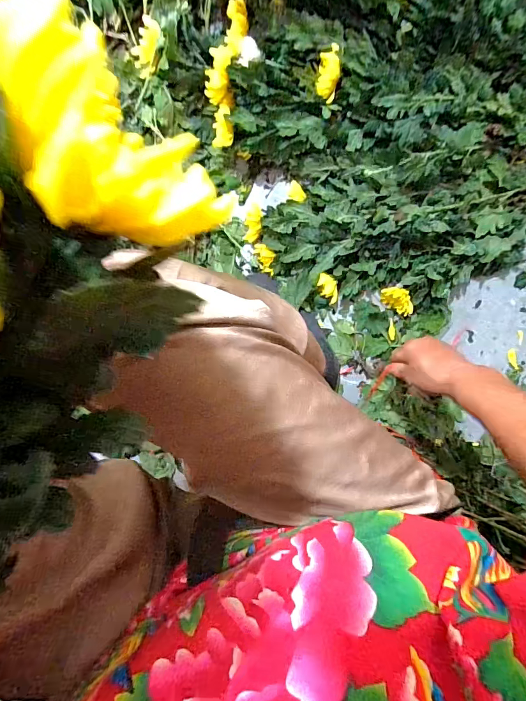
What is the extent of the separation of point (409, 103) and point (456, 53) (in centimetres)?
9.9

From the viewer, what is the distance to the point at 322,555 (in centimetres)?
20.9

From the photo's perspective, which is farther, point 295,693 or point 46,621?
point 46,621

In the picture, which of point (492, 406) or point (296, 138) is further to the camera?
point (296, 138)

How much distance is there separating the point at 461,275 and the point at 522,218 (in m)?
0.156

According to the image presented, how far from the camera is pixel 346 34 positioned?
59.4 cm

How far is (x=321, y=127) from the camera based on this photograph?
65.1 cm

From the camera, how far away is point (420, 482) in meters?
0.348

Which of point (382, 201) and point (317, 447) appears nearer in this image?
point (317, 447)

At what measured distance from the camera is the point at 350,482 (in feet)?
1.004

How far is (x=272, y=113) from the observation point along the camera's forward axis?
0.625 metres

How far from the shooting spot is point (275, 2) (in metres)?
0.564

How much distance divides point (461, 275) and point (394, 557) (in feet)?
2.036

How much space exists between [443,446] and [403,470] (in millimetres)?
437

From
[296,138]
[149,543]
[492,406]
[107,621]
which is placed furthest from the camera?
[296,138]

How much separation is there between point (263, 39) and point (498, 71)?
1.368 ft

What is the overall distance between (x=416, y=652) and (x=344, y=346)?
0.556 metres

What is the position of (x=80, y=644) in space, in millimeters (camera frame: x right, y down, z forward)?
(-131, 210, 272)

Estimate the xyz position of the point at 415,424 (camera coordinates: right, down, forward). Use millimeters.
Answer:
(289, 140, 718)

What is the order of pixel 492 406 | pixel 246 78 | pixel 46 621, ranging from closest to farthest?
pixel 46 621, pixel 492 406, pixel 246 78

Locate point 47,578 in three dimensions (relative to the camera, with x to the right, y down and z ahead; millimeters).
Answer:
(-150, 159, 264)

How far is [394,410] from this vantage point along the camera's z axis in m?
0.719

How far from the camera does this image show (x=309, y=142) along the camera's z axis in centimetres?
66.0
